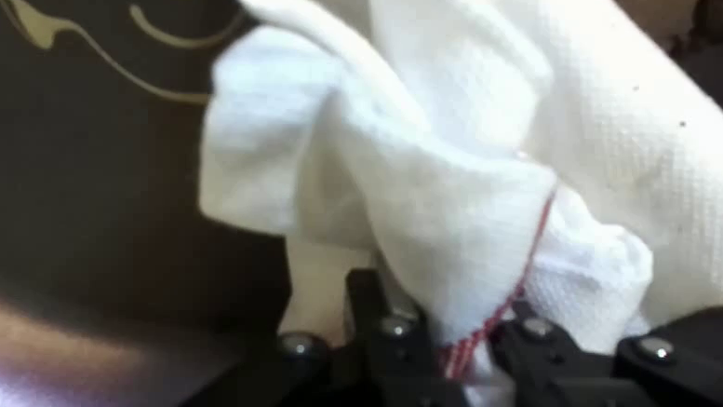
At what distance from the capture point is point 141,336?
20.2cm

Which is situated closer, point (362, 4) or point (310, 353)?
point (310, 353)

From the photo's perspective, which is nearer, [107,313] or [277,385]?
[277,385]

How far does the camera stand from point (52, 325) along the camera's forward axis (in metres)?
0.20

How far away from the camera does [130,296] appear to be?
0.20 metres

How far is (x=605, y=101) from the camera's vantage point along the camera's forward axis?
0.14 meters

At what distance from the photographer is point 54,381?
0.19 meters

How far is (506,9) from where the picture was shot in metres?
0.14

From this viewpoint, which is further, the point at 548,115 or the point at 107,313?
the point at 107,313

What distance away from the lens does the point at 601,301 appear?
148mm

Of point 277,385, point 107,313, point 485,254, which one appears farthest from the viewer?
point 107,313

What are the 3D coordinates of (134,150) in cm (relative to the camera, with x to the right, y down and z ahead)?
(-5.7, -1.3, 16.7)

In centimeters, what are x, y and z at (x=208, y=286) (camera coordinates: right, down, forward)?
(-4.4, 2.4, 19.3)

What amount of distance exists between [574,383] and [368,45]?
2.92 inches

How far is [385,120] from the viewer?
13.4 cm

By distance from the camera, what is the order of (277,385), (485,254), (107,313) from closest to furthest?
(277,385) < (485,254) < (107,313)

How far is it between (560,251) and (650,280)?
2.5cm

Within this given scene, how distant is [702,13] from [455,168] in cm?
6.6

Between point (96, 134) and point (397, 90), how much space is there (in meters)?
0.08

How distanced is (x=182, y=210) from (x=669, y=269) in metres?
0.12

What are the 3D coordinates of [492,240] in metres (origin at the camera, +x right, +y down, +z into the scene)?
(0.025, 0.007, 0.133)

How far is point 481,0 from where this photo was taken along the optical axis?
136mm

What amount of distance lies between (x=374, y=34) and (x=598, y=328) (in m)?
0.08
